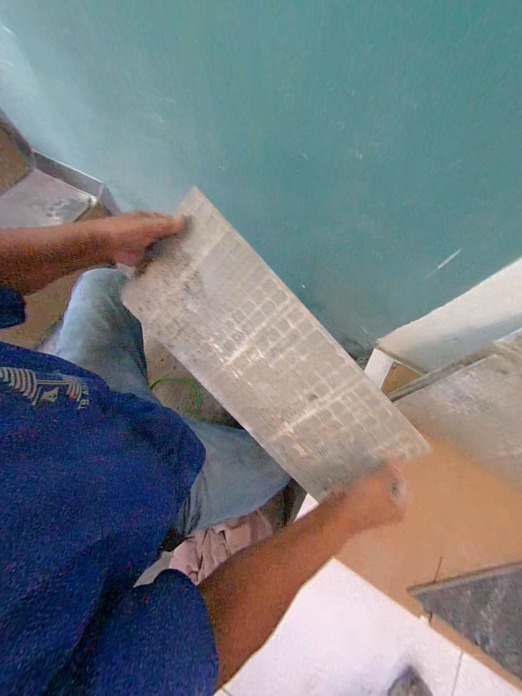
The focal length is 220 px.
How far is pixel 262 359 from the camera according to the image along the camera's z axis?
366mm

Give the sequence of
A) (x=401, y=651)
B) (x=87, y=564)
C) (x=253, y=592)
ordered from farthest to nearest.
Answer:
(x=401, y=651) → (x=87, y=564) → (x=253, y=592)

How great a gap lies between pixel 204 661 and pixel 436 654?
55.5cm

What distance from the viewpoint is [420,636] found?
47.5 centimetres

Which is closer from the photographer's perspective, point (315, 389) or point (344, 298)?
point (315, 389)

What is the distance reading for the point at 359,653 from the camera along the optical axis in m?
0.478

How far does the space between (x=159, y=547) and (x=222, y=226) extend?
50.8 cm

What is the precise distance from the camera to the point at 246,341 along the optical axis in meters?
0.366

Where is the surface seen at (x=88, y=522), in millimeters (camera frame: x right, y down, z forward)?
(-274, 277, 356)

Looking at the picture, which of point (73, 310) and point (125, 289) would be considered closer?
point (125, 289)

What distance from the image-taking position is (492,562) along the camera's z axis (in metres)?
0.499

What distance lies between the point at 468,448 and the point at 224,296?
2.202 ft

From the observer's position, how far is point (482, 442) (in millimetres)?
504

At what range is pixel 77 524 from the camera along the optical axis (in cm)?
35.1

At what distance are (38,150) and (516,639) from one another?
1651 millimetres

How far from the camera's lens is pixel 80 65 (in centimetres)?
39.8

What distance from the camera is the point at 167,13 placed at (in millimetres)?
210

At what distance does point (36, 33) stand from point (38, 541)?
0.854 metres

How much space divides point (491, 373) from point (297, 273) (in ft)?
1.334

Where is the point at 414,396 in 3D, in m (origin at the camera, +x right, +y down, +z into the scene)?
(0.353, 0.112, 0.514)

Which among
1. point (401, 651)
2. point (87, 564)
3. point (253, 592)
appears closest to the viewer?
point (253, 592)

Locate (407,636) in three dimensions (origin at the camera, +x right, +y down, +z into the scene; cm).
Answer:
(31.5, 62.0, 48.1)
